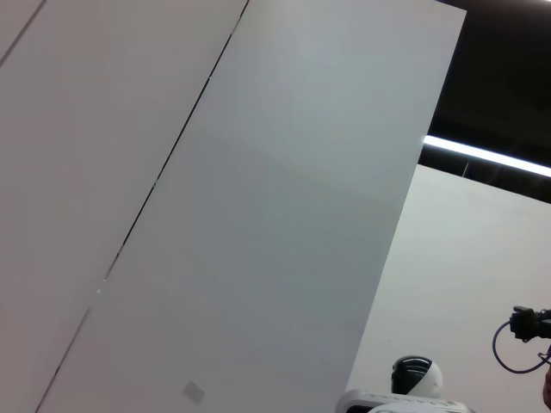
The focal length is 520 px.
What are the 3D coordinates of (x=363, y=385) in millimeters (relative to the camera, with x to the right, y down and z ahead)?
(404, 763, 2277)

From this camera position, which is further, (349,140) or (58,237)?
(349,140)

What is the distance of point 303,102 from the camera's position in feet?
3.126

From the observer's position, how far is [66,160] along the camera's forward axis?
631 mm

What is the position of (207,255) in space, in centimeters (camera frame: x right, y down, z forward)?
(-9.9, 7.6, 84.0)

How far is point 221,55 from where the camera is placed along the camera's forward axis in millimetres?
992

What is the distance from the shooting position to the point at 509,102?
365.3 centimetres

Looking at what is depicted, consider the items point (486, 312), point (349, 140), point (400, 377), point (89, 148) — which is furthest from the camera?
point (486, 312)

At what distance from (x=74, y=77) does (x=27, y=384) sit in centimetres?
41.6

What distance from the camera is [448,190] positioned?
2648mm

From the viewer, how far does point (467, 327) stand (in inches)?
93.06

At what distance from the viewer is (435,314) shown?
7.833 ft

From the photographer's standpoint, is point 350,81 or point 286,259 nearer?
point 286,259

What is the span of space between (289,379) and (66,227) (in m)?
0.380

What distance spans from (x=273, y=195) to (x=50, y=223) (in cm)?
36.5

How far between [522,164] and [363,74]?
347.4 centimetres

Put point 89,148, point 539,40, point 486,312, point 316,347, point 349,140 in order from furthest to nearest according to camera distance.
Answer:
point 539,40
point 486,312
point 349,140
point 316,347
point 89,148

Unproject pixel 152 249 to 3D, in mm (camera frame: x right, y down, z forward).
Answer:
(-188, 67, 843)

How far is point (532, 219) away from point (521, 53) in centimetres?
131.7

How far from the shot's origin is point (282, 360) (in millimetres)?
781

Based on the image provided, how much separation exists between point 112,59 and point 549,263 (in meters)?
2.403

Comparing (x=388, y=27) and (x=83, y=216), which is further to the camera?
(x=388, y=27)

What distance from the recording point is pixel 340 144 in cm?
92.1
